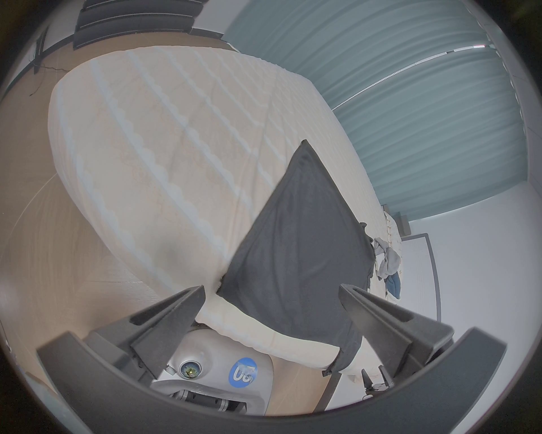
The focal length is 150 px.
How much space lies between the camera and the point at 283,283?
8.64 inches

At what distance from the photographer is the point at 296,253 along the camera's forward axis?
10.07 inches

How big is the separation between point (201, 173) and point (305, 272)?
0.788 feet

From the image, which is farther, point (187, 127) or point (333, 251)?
point (333, 251)

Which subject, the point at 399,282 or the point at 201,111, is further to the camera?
the point at 399,282

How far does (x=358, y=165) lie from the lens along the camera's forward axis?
0.970 m

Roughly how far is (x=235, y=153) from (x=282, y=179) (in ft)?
0.334

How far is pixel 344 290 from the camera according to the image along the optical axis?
8.3cm

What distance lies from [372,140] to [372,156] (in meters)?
0.178

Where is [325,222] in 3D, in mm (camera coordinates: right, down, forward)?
(140, 13, 357)

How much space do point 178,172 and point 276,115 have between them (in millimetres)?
319

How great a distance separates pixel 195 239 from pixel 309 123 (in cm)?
57.1

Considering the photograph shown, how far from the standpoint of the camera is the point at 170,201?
0.147 meters

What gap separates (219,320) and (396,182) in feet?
6.530

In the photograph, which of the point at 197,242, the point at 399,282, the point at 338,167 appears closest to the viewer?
the point at 197,242

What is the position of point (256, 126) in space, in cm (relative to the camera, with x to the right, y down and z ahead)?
(-2.8, -19.1, 28.0)

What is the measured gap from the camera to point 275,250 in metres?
0.226

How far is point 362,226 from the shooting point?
1.846 feet

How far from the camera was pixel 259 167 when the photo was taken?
25.5cm

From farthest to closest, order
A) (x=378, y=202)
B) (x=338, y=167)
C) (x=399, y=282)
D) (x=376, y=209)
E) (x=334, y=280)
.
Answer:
1. (x=378, y=202)
2. (x=376, y=209)
3. (x=399, y=282)
4. (x=338, y=167)
5. (x=334, y=280)

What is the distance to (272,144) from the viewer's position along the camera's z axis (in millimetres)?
299

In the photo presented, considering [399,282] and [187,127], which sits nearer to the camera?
[187,127]

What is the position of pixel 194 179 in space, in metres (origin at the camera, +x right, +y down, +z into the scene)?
(-0.097, -0.048, 0.172)
